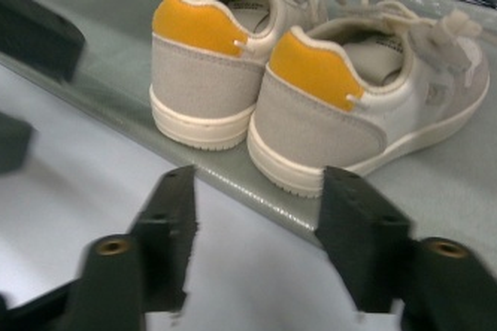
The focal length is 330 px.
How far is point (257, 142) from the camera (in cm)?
15.3
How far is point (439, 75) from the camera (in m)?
0.14
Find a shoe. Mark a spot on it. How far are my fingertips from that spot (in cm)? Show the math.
Where the fingertips would meet: pixel (252, 197), depth ≈ 11.2 cm
Shoe: pixel (375, 84), depth ≈ 12.9 cm
Forward = object depth - fingertip depth = 12.9 - 11.2 = 1.7 cm
Right of the fingertips ≈ 5.0 cm
Down from the fingertips ≈ -4.4 cm
Distance = √(forward² + right² + down²) = √(1.7² + 5.0² + (-4.4)²) = 6.9 cm
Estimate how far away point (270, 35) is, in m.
0.14
